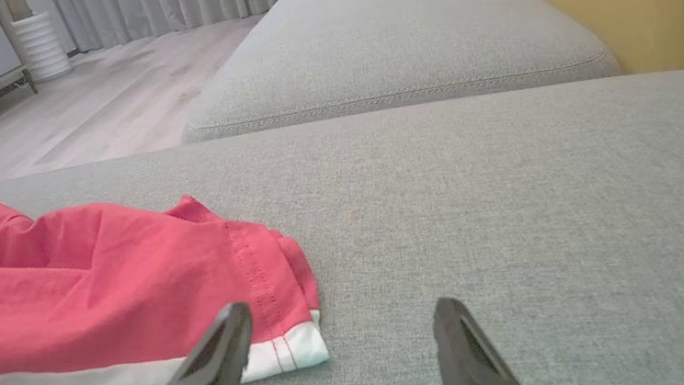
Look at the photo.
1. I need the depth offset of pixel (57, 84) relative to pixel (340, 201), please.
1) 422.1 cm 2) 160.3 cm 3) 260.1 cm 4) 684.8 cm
3)
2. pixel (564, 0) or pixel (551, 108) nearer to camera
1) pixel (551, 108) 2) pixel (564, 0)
1)
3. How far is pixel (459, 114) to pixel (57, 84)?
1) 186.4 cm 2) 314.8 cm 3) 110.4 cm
2)
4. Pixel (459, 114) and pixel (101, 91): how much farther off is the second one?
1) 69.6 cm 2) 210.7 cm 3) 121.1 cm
2)
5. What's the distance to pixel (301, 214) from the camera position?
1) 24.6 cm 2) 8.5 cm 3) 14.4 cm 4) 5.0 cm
1)
